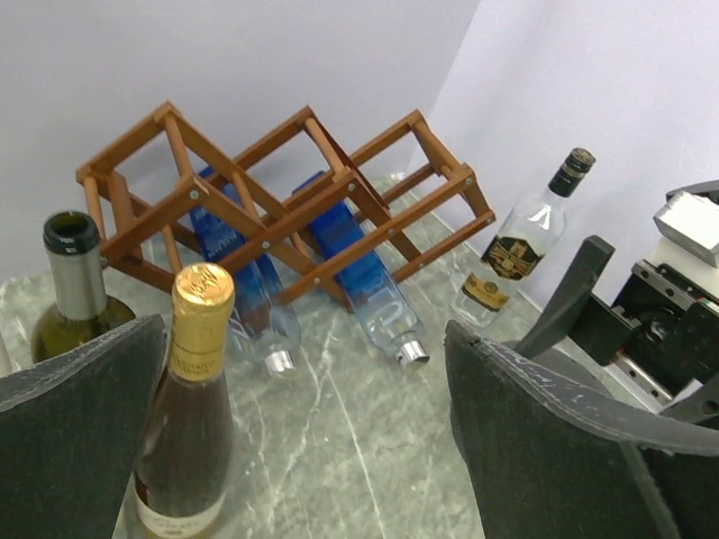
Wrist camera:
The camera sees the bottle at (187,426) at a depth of 0.277 meters.
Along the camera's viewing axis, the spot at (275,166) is 0.717 meters out.
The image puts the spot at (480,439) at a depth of 0.118 meters.
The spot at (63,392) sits 0.087 meters from the camera.
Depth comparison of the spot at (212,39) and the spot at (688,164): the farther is the spot at (688,164).
